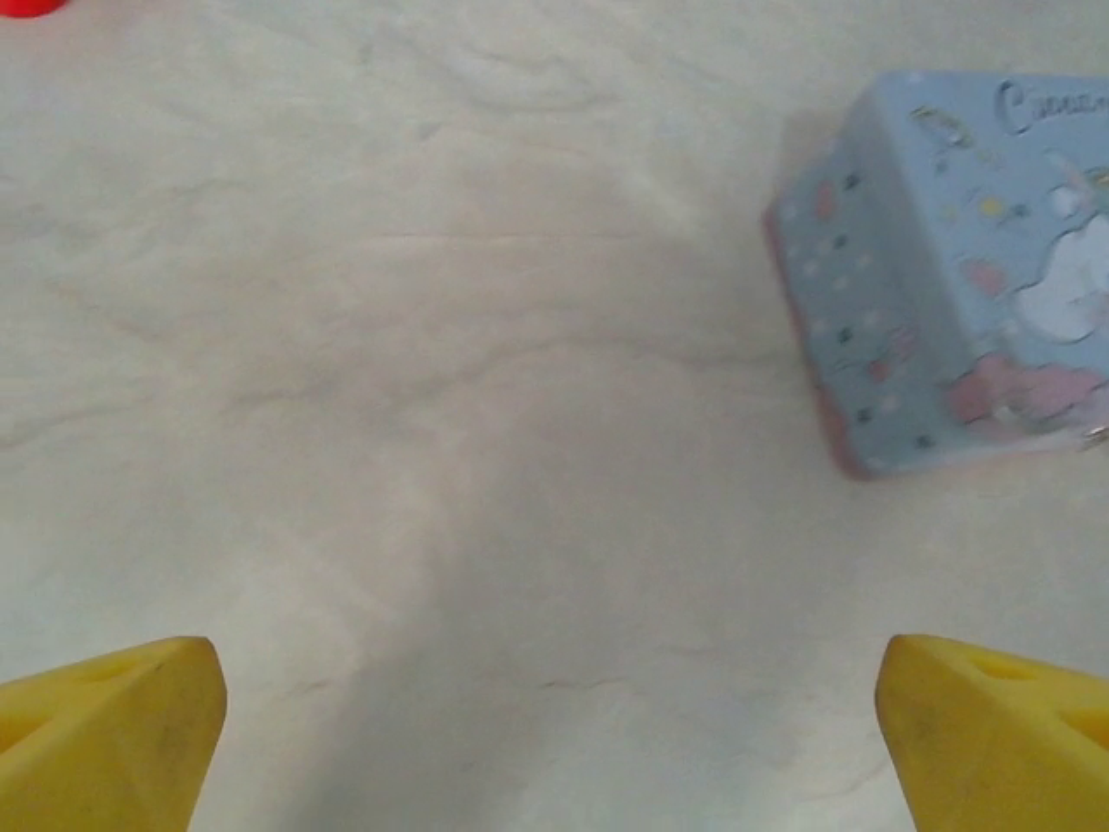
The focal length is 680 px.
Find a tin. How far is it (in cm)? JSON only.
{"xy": [945, 260], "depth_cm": 20.6}
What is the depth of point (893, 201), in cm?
22.0
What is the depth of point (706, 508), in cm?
24.3
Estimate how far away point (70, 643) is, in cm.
18.5
